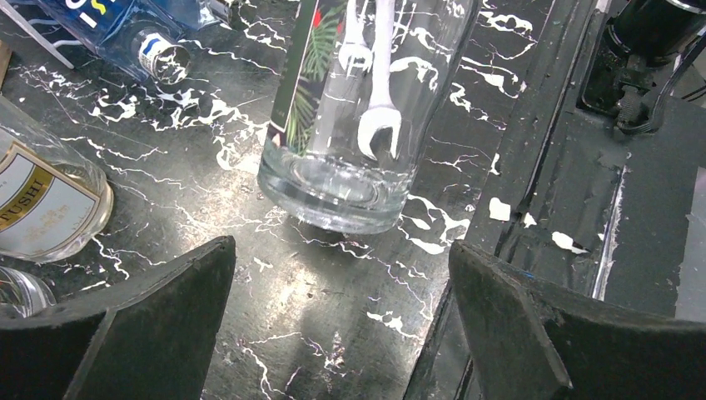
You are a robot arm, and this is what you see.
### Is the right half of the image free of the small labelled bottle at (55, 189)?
Yes

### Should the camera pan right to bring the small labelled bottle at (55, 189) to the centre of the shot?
No

